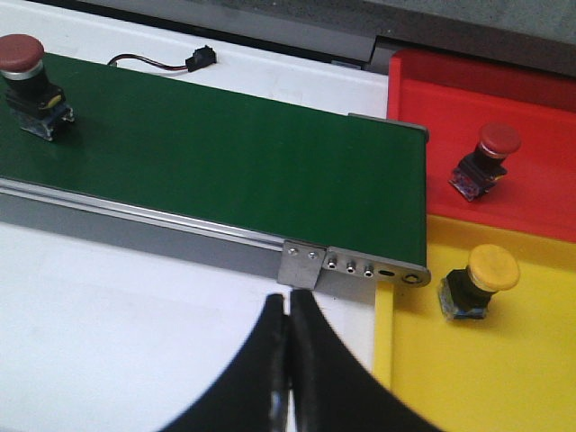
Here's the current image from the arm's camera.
How should the jaws travel relative to themselves to get to the yellow tray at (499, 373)?
That's 166 mm to the right, 180 mm down and 191 mm forward.
What's the vertical misalignment between the gripper heading and the red button at (21, 49), seen in the wrist cam?
Target offset 63 mm up.
How far laterally do the gripper fingers have to travel to be aligned with the red button at (21, 49)?
Around 192 mm to the left.
Report the distance the yellow button at (495, 272) lies ahead of the fingertips along the gripper's heading.
That'd be 193 mm.
Would the hand remain short of the red button at (21, 49) following a 500 mm forward move along its axis? (yes/no)
No.
Checking alignment with the yellow button at (495, 272): does the arm go left or right?
Right, as far as I can tell.
